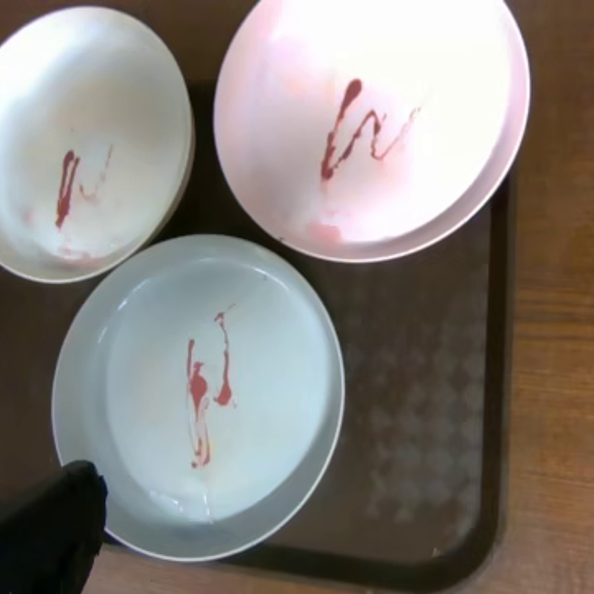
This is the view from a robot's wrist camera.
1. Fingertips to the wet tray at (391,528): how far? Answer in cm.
~21.6 cm
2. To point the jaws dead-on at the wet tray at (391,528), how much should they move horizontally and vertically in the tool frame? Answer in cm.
1.8 cm to the right, 16.5 cm down
